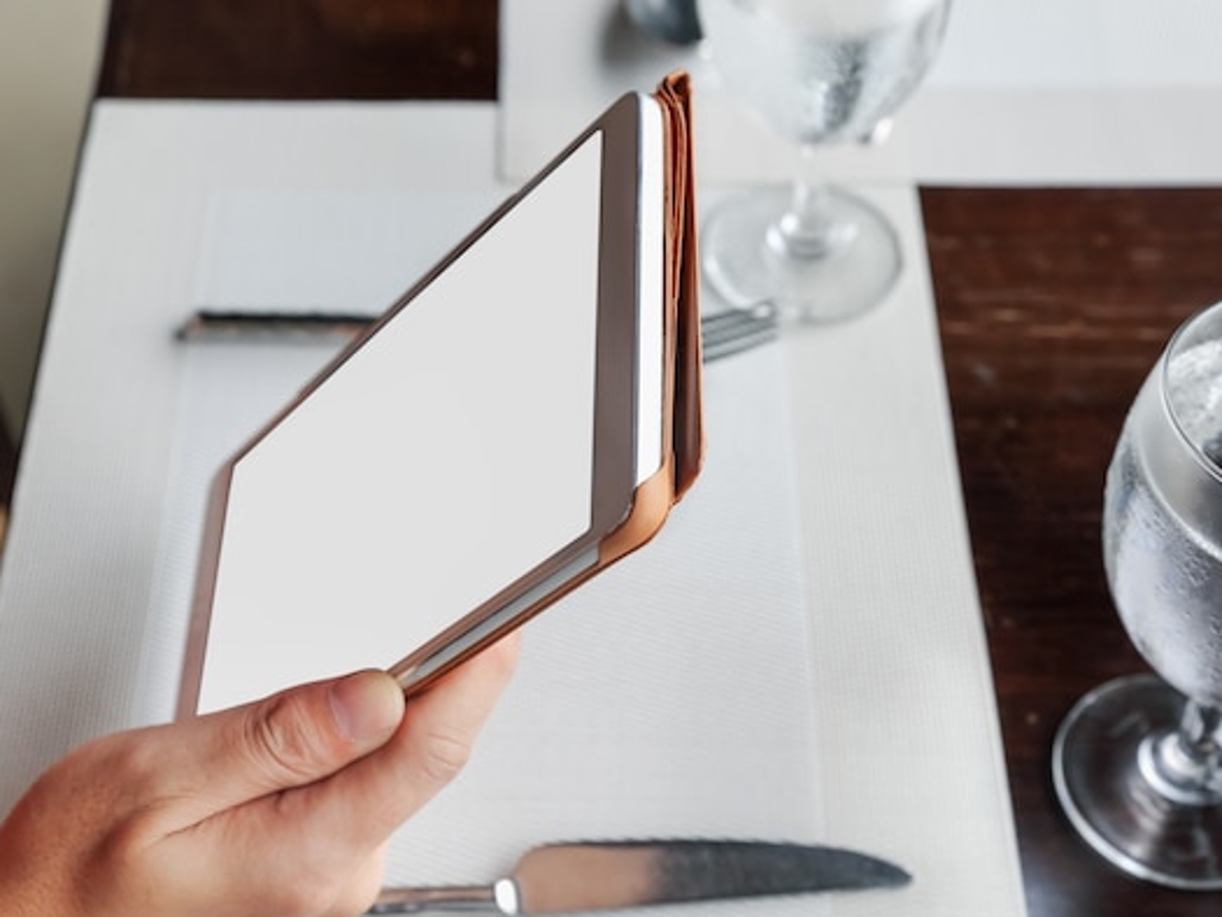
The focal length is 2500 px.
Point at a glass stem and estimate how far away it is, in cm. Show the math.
Pixel: (806, 217)
Edge pixels: (804, 259), (811, 147)
Size in the image = sqrt((811 - 804)^2 + (259 - 147)^2) = 112 px
Physical size: about 3.8 cm
Depth = focal length * physical size / size in the image = 2500 * 3.8 / 112 = 84.8 cm
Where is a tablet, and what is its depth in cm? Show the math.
Pixel: (469, 436)
Edge pixels: (203, 711), (687, 175)
Size in the image = sqrt((687 - 203)^2 + (711 - 175)^2) = 722 px
Physical size: about 17.8 cm
Depth = focal length * physical size / size in the image = 2500 * 17.8 / 722 = 61.6 cm
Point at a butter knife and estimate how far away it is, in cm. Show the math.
Pixel: (648, 878)
Edge pixels: (368, 911), (908, 873)
Size in the image = sqrt((908 - 368)^2 + (911 - 873)^2) = 541 px
Physical size: about 14.7 cm
Depth = focal length * physical size / size in the image = 2500 * 14.7 / 541 = 67.9 cm
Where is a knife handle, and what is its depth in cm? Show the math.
Pixel: (434, 899)
Edge pixels: (366, 911), (494, 897)
Size in the image = sqrt((494 - 366)^2 + (911 - 897)^2) = 129 px
Physical size: about 3.5 cm
Depth = focal length * physical size / size in the image = 2500 * 3.5 / 129 = 67.8 cm
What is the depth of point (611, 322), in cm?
58.5
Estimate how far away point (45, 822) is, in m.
0.648
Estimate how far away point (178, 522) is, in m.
0.752
